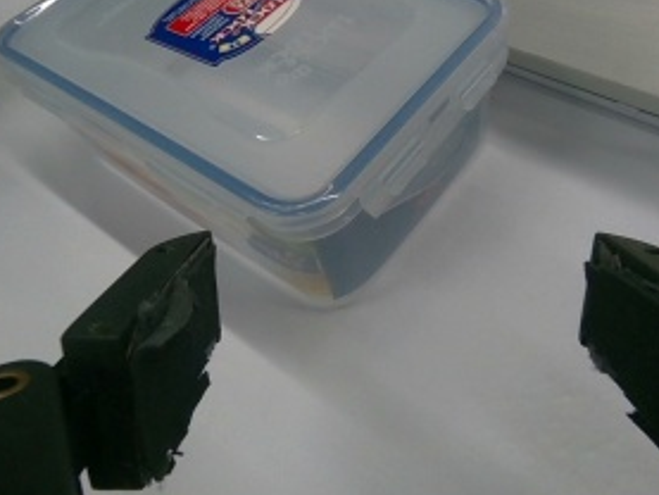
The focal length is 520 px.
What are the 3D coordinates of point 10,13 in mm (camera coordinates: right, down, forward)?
(-225, -166, 371)

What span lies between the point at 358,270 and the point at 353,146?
5.7cm

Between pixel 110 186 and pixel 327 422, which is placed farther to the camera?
pixel 110 186

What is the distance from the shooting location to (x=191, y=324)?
85 millimetres

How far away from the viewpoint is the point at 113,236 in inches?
9.62

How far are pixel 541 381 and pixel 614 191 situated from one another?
8.9 cm

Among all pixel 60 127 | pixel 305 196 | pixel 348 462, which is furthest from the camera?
pixel 60 127

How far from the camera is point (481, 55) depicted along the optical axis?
0.170 m

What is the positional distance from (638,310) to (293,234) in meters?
0.092

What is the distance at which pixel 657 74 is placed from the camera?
0.712 ft

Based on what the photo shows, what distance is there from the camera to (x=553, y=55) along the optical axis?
233 millimetres

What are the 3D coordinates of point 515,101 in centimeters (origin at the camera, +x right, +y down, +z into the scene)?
(9.0, -7.1, 24.3)

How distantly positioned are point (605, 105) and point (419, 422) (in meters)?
0.166

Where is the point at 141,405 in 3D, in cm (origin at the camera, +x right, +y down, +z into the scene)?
(-2.4, 2.1, 6.9)

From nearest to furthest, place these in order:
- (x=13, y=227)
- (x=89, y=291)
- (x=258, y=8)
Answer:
1. (x=258, y=8)
2. (x=89, y=291)
3. (x=13, y=227)

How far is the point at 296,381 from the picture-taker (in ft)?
0.624

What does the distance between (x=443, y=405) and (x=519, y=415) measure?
0.98 inches

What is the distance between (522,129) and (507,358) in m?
0.111

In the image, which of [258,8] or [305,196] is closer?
[305,196]

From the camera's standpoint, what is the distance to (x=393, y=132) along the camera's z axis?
0.503ft

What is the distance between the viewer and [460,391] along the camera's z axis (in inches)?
6.96

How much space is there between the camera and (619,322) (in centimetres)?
8.5

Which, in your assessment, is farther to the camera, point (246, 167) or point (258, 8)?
point (258, 8)
